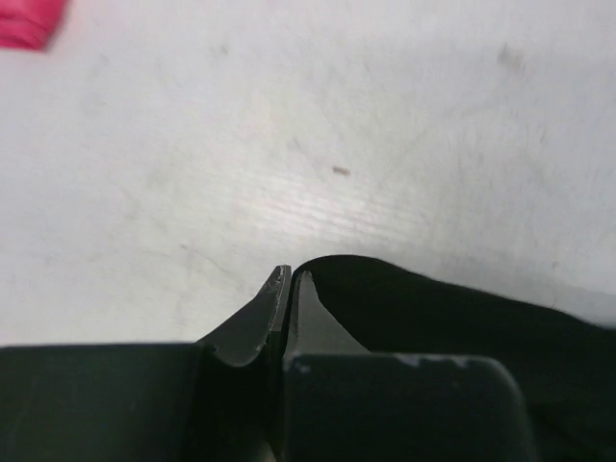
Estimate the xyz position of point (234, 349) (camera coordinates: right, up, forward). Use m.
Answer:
(-0.014, -0.022, 0.073)

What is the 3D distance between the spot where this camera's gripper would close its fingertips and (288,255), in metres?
0.11

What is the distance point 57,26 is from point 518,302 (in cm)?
38.8

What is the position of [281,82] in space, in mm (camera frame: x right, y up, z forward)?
(-17, 107, 263)

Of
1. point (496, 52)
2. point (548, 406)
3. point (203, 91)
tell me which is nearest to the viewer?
point (548, 406)

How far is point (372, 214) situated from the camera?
9.86 inches

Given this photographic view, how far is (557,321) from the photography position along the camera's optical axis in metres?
0.23

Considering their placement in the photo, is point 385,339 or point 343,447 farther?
point 385,339

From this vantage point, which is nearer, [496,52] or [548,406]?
[548,406]

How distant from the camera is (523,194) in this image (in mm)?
236

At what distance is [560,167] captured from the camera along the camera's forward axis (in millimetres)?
233

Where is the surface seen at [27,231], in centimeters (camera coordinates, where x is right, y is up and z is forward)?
(-21.7, 0.3, 29.1)

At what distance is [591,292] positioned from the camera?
0.23 meters

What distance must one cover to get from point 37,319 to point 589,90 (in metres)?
0.42

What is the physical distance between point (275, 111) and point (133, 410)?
25.4 centimetres

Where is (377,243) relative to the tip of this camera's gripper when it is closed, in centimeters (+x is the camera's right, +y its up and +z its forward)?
(5.2, 1.2, 10.0)

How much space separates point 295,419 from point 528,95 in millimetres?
272

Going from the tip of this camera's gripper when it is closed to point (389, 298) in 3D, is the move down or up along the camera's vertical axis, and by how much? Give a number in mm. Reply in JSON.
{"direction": "down", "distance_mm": 23}

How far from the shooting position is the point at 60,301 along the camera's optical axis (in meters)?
0.28

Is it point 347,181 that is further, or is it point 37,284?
point 37,284

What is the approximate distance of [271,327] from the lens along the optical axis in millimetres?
87

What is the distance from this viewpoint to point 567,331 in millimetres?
225

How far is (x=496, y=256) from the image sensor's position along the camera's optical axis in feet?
0.78

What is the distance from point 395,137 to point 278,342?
20.1 cm

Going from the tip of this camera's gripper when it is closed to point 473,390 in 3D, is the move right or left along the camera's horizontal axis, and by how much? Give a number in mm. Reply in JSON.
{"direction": "right", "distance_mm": 19}

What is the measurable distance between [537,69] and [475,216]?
10.0 centimetres

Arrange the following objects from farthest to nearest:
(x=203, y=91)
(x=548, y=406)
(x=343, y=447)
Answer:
(x=203, y=91)
(x=548, y=406)
(x=343, y=447)
